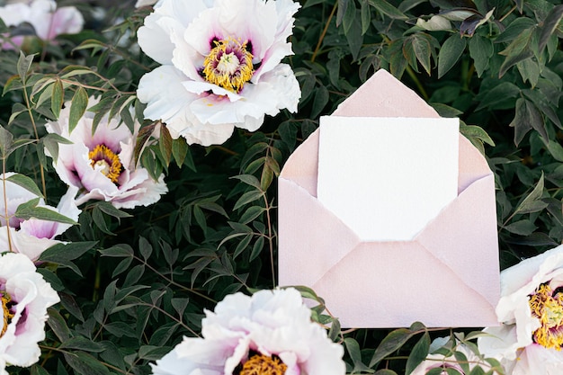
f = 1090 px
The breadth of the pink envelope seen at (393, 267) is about 18 centimeters.
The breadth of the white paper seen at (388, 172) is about 11 centimeters.
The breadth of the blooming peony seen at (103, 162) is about 12 centimeters.
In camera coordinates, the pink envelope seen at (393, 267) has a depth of 88 centimeters.
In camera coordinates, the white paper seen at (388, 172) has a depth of 90 centimeters.
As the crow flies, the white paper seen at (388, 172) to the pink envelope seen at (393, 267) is 8 centimeters.
